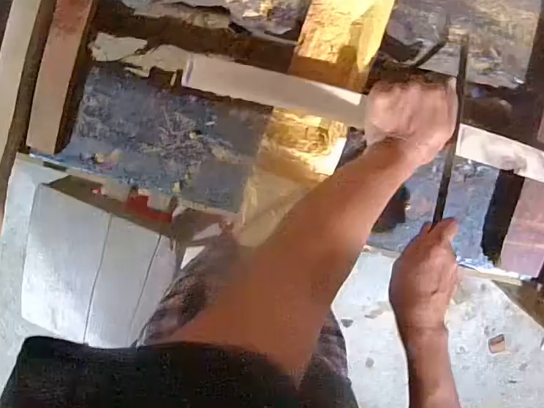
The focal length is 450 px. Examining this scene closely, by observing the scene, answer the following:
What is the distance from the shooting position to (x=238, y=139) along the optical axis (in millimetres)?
535

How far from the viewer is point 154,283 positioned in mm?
743

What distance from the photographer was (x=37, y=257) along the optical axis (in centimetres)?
76.0

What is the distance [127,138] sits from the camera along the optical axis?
54.6 centimetres

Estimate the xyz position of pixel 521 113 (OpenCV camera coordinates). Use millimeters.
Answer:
(307, -110, 487)

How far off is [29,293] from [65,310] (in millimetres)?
85

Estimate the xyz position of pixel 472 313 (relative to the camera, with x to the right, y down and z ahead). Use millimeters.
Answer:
(620, 346, 1277)

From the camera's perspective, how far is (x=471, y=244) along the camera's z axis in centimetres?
53.9

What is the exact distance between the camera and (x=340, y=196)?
1.146ft

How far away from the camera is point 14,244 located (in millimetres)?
1375

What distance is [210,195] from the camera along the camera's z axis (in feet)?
1.824

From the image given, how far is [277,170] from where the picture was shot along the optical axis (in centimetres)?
49.5

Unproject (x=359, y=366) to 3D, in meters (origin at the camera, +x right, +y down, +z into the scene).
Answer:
(0.265, 0.503, 1.312)
